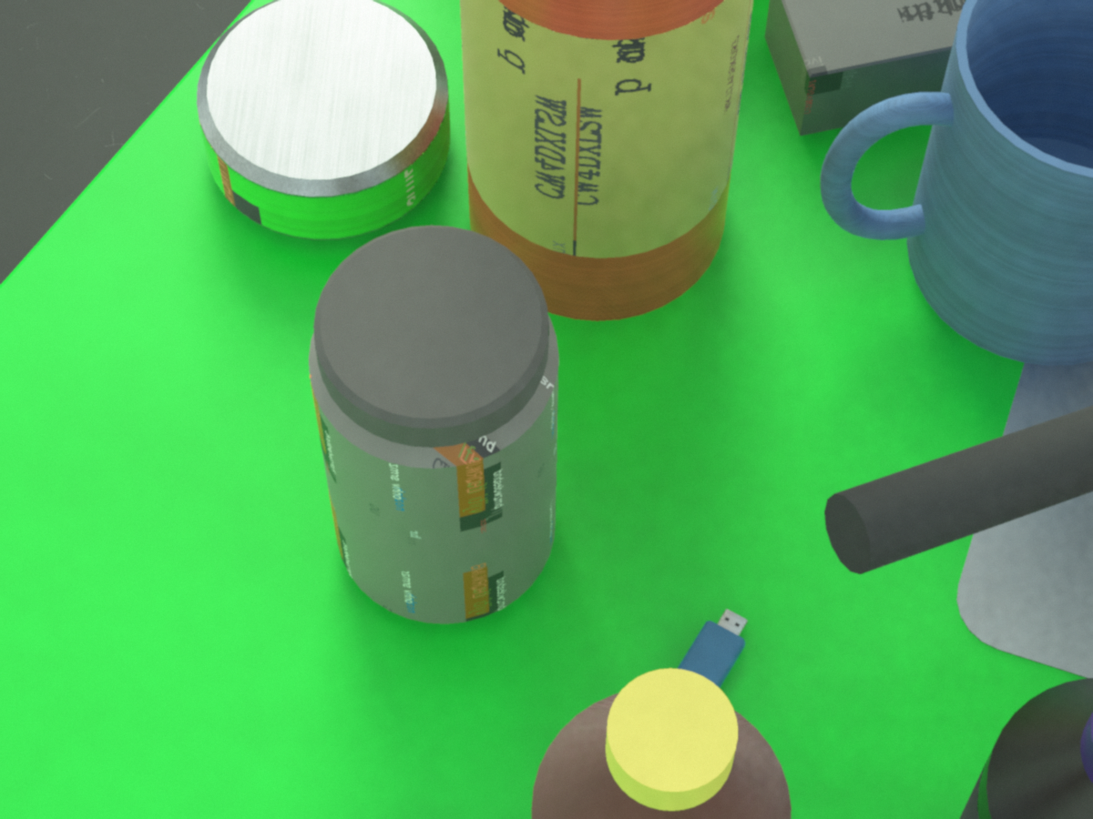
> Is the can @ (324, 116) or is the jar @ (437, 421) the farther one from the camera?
can
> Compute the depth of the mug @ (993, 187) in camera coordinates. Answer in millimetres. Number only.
743
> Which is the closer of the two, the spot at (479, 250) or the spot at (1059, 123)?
spot at (479, 250)
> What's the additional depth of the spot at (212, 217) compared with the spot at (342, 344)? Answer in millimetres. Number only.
176
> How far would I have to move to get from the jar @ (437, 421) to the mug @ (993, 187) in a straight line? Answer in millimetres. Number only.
202
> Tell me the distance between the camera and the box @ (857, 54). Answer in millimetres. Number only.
827
